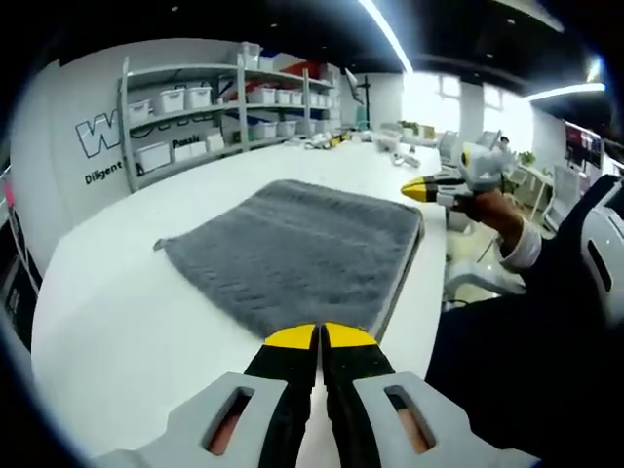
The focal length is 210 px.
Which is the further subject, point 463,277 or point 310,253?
point 463,277

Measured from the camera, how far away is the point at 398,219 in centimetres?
32.4

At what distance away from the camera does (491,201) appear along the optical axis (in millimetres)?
258

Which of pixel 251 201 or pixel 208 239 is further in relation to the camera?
pixel 251 201

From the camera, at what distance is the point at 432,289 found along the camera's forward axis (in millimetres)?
210

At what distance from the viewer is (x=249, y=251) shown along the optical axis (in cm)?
27.4

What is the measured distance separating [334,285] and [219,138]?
2.881 m

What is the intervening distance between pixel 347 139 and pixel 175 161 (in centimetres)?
196.6

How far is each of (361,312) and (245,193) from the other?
43.6cm

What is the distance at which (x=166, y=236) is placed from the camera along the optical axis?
33.1 centimetres

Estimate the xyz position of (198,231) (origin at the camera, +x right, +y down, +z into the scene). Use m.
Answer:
(-0.205, -0.001, 0.320)

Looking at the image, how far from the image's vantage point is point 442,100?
12.488ft

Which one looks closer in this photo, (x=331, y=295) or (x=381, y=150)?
(x=331, y=295)

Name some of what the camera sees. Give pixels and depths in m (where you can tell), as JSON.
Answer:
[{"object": "grey towel", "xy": [296, 249], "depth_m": 0.279}, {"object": "white table", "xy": [127, 322]}]

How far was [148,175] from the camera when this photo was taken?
61.89 inches

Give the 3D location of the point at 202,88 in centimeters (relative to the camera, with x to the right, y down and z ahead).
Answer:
(-127.3, -161.4, 163.5)

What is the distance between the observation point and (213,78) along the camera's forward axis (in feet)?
6.999

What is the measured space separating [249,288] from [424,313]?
0.190m
